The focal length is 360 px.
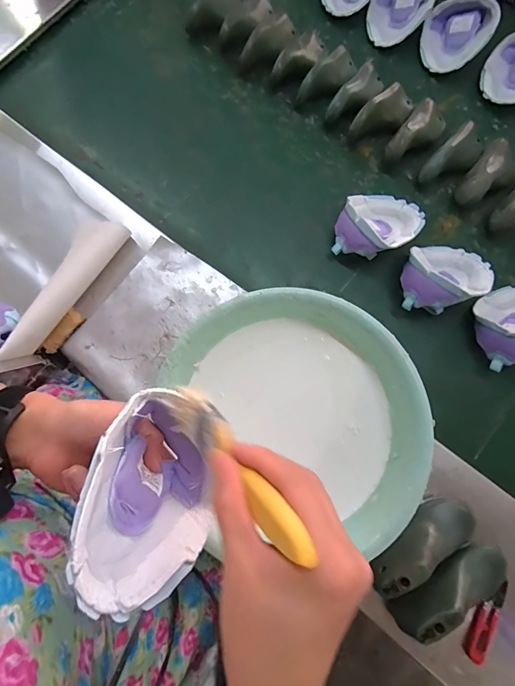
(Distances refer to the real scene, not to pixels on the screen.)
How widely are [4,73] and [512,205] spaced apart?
3.084 ft

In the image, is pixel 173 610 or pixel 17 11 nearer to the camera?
pixel 173 610

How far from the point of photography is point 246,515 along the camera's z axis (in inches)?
7.70

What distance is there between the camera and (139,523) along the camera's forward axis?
10.04 inches

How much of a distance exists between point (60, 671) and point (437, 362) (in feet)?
1.825

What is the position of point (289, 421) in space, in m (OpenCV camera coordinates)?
(0.040, 0.099, 0.460)

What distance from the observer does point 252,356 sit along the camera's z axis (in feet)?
1.564

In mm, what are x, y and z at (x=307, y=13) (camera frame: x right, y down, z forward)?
(99, -663, 701)

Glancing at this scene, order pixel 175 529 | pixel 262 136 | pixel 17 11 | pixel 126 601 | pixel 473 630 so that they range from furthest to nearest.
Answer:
pixel 17 11 → pixel 262 136 → pixel 473 630 → pixel 175 529 → pixel 126 601

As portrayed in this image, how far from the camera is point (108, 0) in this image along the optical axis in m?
0.676

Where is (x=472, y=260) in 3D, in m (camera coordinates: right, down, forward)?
(0.340, -0.132, 0.579)

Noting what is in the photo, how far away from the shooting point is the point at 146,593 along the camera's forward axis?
0.226m

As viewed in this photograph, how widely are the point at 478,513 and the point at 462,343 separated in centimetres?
24.0

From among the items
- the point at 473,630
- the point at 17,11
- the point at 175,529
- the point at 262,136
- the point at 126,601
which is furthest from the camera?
the point at 17,11

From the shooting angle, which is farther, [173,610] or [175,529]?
[173,610]

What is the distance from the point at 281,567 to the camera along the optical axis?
17.9 centimetres

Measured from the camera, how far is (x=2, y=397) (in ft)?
0.919

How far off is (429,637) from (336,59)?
85.7cm

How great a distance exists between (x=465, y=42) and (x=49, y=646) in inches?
38.25

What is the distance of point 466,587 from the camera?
443 millimetres

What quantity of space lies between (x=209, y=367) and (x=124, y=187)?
380 millimetres

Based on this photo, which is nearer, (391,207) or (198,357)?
(198,357)

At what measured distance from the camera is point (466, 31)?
0.637 metres
